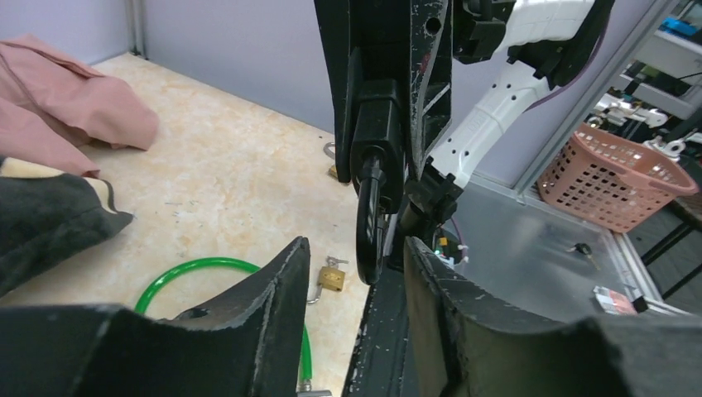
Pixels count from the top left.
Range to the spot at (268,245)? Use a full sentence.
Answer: The spot at (268,245) sits 0.550 meters from the camera.
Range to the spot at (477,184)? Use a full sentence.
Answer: The spot at (477,184) sits 0.866 meters from the camera.
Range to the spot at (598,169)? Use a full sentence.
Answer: The spot at (598,169) sits 0.781 meters from the camera.
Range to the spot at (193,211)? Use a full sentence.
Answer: The spot at (193,211) sits 0.556 meters from the camera.
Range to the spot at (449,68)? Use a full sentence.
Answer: The spot at (449,68) sits 0.213 meters from the camera.
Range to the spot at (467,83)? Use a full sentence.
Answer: The spot at (467,83) sits 0.780 meters from the camera.
